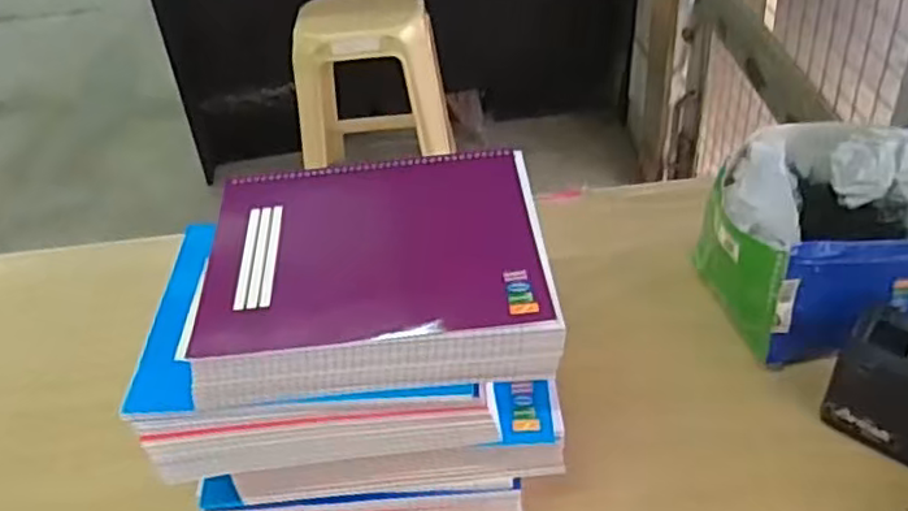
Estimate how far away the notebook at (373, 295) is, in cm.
60.6
